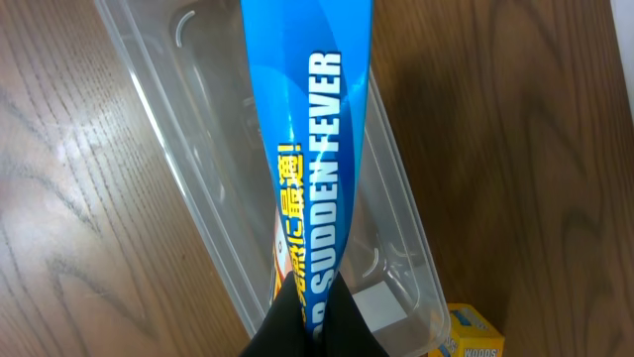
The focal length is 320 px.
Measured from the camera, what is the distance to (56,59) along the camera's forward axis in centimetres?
26.1

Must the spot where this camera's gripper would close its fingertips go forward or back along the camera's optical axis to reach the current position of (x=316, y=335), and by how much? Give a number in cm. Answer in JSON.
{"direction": "back", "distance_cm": 2.7}

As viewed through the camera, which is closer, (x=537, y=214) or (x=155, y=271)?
(x=155, y=271)

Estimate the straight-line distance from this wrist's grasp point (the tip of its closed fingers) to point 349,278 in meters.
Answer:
0.240

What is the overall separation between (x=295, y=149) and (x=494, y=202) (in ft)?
1.070

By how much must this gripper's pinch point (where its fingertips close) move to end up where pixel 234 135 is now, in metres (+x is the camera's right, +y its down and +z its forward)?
(-0.071, -0.072, 0.192)

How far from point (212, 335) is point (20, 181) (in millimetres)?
217

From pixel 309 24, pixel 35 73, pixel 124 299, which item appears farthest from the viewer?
pixel 124 299

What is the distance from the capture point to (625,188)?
344 millimetres

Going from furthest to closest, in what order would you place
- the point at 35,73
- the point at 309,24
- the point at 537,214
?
1. the point at 537,214
2. the point at 35,73
3. the point at 309,24

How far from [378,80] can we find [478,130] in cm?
11.3

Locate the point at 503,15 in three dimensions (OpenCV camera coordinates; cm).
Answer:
(17.8, -15.2, 30.0)

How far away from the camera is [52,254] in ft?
0.928

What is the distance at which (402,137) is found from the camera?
12.06 inches

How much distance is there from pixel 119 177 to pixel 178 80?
0.325ft

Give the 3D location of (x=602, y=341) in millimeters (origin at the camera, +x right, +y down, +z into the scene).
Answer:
(336, 191, 372)

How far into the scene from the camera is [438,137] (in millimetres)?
311

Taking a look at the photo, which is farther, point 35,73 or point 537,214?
point 537,214

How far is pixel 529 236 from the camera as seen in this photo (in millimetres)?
339

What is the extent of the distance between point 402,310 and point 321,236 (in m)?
0.309

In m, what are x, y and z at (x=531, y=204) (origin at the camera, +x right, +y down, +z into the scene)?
(0.228, 0.029, 0.334)

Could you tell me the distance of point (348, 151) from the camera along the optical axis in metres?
0.067

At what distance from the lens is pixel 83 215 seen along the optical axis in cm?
28.1

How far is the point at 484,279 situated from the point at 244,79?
317 millimetres

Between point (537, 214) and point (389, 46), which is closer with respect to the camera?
point (389, 46)

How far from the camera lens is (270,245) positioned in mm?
306

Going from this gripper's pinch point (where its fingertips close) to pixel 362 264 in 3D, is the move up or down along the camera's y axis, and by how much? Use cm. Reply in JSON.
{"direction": "down", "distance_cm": 5.2}
